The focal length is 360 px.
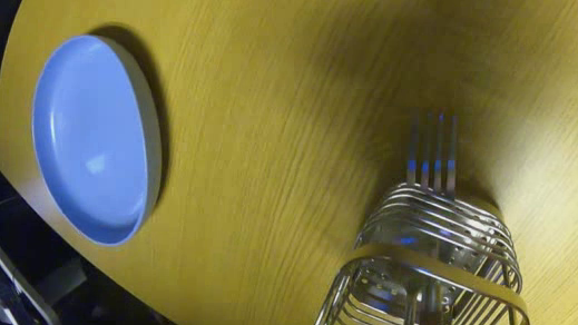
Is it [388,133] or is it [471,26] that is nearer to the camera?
[471,26]

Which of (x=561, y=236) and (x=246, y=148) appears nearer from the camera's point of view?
(x=561, y=236)

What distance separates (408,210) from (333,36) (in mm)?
123

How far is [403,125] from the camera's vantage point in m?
0.196

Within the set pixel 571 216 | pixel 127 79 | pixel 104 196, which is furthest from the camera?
pixel 104 196

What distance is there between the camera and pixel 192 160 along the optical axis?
278mm

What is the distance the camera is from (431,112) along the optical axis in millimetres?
187

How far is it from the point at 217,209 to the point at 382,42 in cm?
18.0

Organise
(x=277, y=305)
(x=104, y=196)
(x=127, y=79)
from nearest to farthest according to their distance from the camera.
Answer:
(x=127, y=79)
(x=277, y=305)
(x=104, y=196)

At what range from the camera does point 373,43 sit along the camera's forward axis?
0.193 m

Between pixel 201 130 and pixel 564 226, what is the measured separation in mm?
252

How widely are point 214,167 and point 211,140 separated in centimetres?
2.2

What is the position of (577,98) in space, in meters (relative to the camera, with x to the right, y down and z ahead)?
(0.142, -0.046, 0.144)

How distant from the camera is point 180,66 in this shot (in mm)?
259

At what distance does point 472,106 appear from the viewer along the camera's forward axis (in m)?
0.175

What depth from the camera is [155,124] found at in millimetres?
263

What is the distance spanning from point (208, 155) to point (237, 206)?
0.158 feet

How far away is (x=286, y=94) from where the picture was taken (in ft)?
0.743

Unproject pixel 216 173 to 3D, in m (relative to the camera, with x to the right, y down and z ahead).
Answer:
(-0.054, 0.007, 0.270)

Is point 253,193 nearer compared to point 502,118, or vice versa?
point 502,118

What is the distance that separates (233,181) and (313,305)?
0.125 meters

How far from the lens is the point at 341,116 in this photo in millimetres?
213

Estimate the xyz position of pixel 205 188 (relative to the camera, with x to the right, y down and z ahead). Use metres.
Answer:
(-0.065, 0.021, 0.279)
